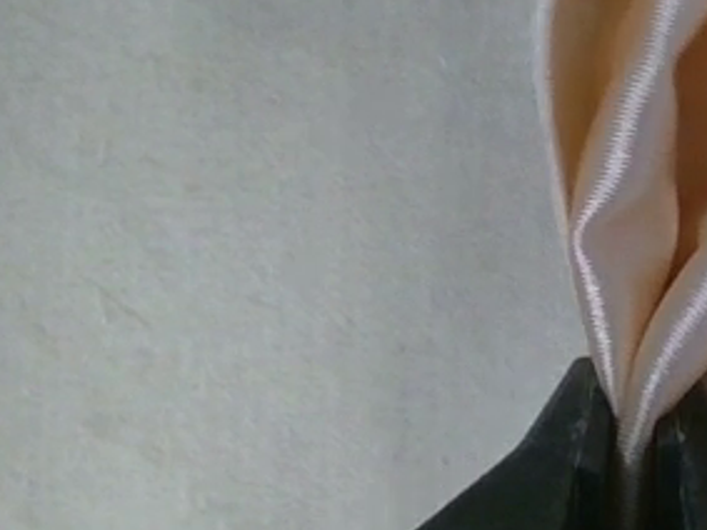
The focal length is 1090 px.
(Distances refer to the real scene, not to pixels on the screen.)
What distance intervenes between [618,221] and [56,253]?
0.436ft

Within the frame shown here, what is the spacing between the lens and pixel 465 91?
0.176 meters

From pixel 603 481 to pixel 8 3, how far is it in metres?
0.176

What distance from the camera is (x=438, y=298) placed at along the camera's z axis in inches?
7.03

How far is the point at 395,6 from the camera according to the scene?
0.185m

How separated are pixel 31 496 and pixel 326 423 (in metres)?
0.073

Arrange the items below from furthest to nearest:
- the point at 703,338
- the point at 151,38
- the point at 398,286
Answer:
the point at 151,38
the point at 398,286
the point at 703,338

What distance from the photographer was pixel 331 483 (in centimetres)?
19.1

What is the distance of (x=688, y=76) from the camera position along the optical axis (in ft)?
0.448

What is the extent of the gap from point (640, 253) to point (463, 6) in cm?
6.3

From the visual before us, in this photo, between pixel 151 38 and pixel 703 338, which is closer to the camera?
pixel 703 338

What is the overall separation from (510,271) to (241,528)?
0.070 m

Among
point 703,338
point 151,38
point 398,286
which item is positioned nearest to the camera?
point 703,338

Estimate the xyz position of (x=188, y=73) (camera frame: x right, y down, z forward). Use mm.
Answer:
(-28, -35, 212)

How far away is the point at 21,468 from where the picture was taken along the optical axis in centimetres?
23.6

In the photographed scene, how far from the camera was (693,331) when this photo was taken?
127 mm

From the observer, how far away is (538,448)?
4.15 inches

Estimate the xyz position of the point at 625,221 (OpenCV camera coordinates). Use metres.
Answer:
(0.033, -0.005, 0.131)

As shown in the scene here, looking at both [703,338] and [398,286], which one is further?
[398,286]

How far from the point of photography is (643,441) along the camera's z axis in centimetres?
11.9

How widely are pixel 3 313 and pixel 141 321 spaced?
0.037 m

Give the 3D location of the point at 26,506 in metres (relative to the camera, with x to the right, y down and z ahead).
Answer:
(-0.061, 0.047, 0.235)
